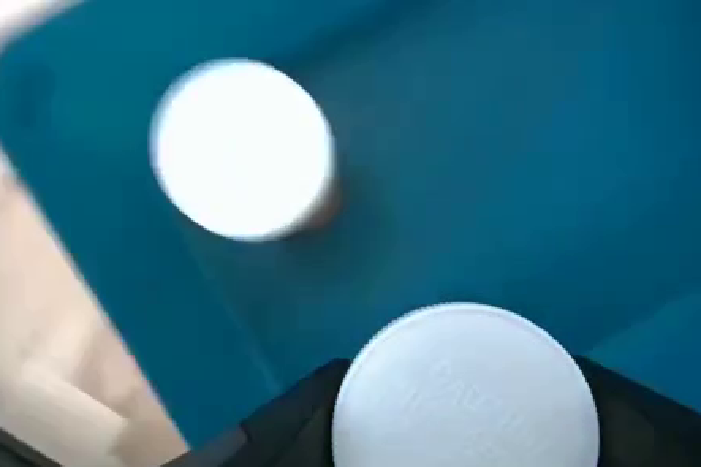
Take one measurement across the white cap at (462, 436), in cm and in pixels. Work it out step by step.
Physical span ≈ 4.4 cm
Endpoints: (333, 436), (597, 436)
Span in pixels = 597 - 333 = 264 px
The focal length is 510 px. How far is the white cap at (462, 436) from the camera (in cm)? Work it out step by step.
Distance = focal length × physical span / span in pixels = 510 × 4.4 / 264 = 8.5 cm
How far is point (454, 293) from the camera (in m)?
0.212
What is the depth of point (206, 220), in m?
0.135
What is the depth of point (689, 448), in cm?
6.5
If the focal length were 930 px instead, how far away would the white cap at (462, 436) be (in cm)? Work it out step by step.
Distance = focal length × physical span / span in pixels = 930 × 4.4 / 264 = 15.5 cm
